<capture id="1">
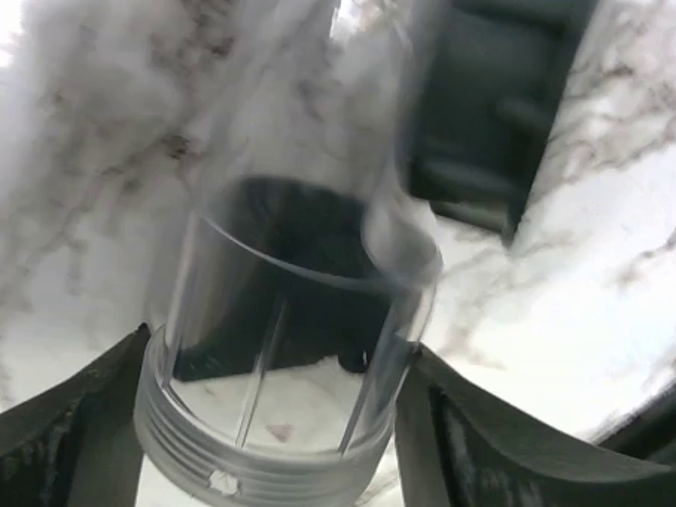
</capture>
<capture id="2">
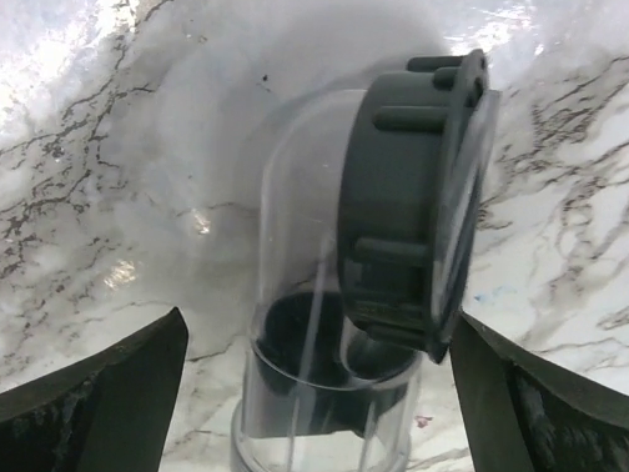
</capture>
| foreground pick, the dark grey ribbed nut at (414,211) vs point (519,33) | the dark grey ribbed nut at (414,211) |
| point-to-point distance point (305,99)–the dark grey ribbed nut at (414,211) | 2.3 inches |
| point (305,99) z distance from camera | 5.2 inches |
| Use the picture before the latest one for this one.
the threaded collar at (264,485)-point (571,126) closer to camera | the threaded collar at (264,485) |
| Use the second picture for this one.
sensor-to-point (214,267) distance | 6.1 inches |
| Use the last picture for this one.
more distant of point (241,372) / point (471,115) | point (241,372) |
